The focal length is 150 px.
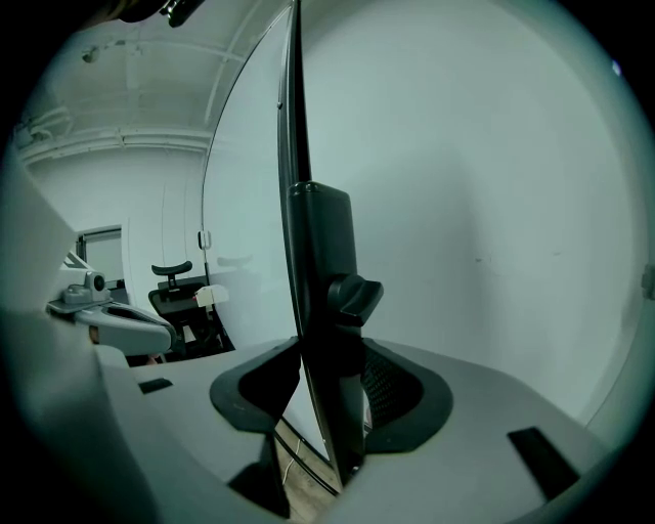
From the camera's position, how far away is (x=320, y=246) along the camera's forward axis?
7.8 centimetres

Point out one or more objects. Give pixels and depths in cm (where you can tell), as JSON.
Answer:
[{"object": "black post", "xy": [318, 265], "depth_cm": 7.7}, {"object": "round knob", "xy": [352, 297]}]

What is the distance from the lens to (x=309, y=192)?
0.074m

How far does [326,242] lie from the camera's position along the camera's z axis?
0.260ft

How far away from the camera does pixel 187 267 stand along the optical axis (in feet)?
3.337

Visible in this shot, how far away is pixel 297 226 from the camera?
7.6 cm

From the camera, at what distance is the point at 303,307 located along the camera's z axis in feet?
0.259
